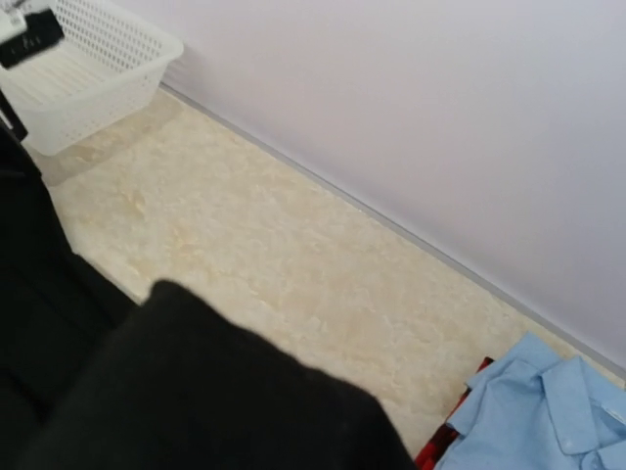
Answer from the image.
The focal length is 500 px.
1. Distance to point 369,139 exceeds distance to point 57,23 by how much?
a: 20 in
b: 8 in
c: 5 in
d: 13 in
d
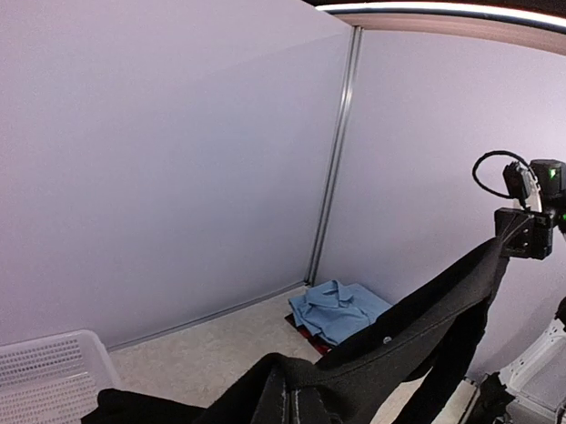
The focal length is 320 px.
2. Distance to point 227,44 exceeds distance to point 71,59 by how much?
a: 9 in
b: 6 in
a
